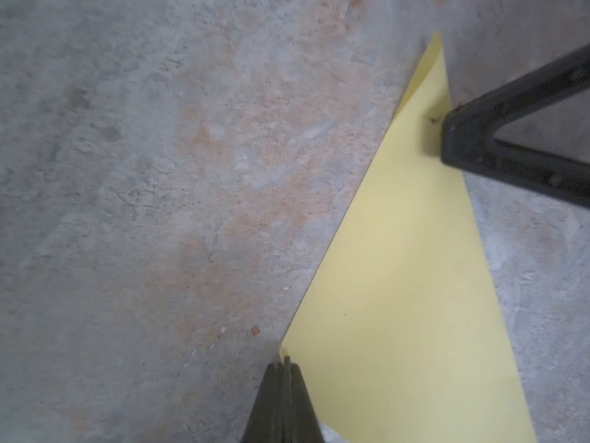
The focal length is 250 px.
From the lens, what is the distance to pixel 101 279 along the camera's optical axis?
7.7 centimetres

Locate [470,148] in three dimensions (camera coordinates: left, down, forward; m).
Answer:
(-0.061, -0.023, 0.089)

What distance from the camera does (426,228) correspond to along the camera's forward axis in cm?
9.7

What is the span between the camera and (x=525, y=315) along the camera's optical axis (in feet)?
0.356

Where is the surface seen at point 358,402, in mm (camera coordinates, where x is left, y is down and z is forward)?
(-25, 66, 95)

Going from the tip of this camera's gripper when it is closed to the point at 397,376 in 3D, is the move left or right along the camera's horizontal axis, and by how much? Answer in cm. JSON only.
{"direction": "right", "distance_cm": 4.4}

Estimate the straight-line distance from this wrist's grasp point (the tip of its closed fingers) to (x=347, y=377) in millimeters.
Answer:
24

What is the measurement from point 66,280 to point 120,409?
0.044 meters

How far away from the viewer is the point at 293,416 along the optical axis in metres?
0.065

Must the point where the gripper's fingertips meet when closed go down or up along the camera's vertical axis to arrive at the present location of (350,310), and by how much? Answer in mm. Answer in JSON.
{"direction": "up", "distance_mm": 22}

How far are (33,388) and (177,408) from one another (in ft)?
0.149

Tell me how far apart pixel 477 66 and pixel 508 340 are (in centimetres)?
10.5

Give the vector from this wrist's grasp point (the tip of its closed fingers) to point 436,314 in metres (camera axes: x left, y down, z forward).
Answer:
(-0.060, -0.019, 0.006)

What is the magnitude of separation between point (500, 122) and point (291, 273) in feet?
0.273

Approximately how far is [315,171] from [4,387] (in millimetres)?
120

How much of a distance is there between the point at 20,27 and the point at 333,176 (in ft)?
0.336

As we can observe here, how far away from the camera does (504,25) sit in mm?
100

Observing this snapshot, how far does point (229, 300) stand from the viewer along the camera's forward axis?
0.085 meters

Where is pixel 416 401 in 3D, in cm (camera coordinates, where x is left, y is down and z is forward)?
(-4.9, 6.9, 10.0)

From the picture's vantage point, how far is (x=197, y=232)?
82 millimetres

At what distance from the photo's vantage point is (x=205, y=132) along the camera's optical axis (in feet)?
0.266

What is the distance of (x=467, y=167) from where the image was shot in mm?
91
